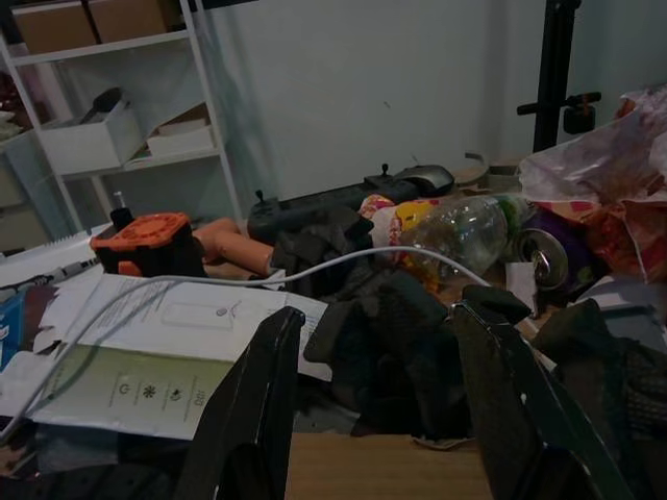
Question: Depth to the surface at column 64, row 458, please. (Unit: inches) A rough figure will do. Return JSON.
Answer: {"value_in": 9}

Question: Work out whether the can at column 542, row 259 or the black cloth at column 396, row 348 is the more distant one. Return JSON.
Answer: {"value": "can"}

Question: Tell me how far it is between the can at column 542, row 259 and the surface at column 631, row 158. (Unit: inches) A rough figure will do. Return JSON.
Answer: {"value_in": 4}

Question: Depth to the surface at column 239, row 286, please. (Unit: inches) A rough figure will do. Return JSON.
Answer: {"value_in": 12}

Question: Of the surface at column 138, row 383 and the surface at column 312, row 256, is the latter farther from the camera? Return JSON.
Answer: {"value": true}

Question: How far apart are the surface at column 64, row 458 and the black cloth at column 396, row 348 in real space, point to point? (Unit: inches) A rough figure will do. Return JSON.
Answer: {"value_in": 8}

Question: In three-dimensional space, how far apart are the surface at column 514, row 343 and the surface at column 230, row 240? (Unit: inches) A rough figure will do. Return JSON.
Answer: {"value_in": 17}

